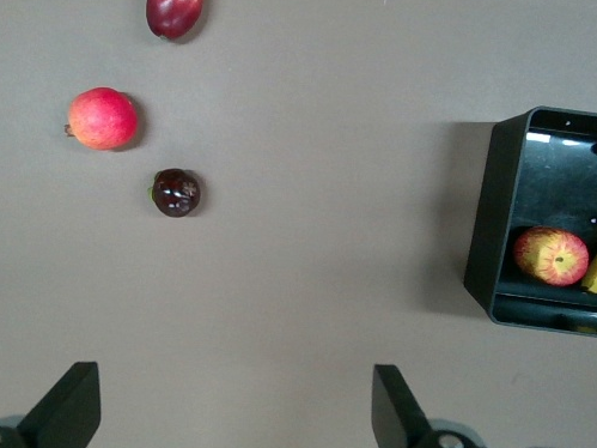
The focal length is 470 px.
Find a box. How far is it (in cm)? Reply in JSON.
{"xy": [549, 176], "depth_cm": 59.0}
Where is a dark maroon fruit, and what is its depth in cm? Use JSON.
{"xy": [174, 189], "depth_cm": 56.2}
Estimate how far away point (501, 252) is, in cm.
50.6
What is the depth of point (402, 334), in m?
0.626
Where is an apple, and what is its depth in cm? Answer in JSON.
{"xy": [549, 254], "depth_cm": 53.5}
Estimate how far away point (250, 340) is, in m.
0.636
